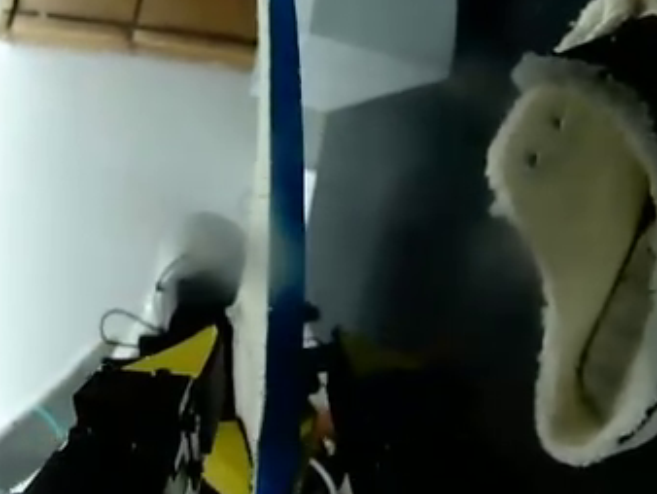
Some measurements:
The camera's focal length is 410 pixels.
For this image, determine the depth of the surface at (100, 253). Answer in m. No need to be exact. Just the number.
1.4
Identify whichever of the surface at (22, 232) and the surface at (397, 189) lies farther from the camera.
surface at (22, 232)
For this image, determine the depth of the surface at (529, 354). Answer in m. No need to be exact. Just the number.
0.2
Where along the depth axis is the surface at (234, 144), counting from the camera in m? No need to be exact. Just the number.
1.4
